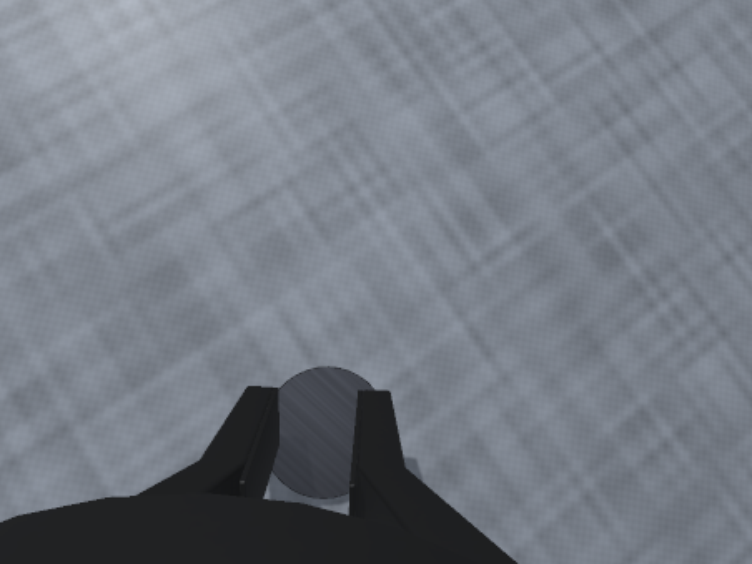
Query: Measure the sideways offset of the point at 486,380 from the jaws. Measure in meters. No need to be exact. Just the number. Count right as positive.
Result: +0.03
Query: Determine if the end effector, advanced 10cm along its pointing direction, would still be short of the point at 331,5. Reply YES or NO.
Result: NO.
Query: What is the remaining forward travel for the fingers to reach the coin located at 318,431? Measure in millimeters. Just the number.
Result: 7
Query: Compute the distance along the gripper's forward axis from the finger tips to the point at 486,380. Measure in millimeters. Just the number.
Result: 17
